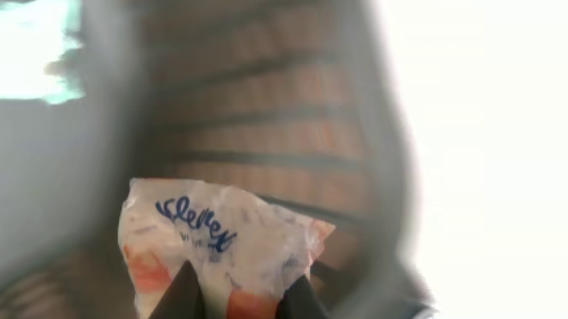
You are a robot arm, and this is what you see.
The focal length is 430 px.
- deeper object, the point at 522,314 vs the point at 93,242: The point at 522,314.
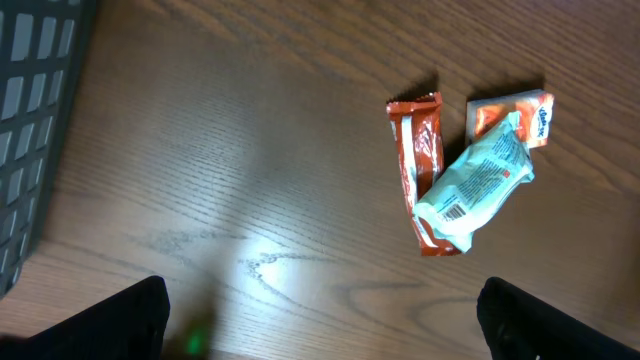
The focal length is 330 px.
- deeper object, the point at 241,159 vs the point at 500,249: The point at 500,249.
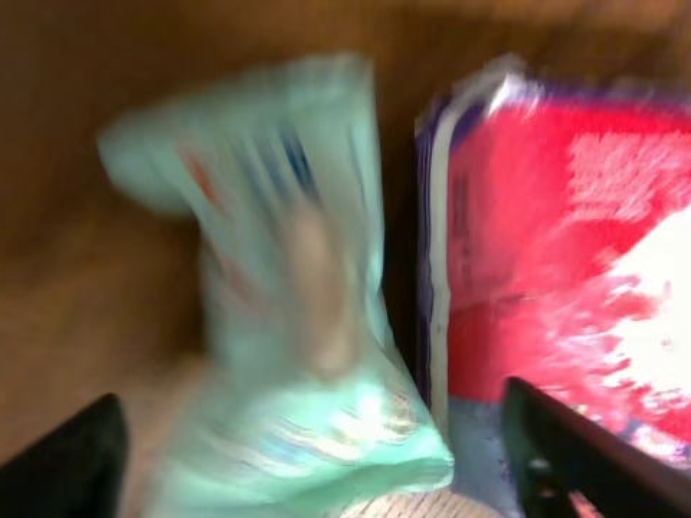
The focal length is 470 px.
- deeper object, the point at 180,387 vs the point at 520,281: The point at 180,387.
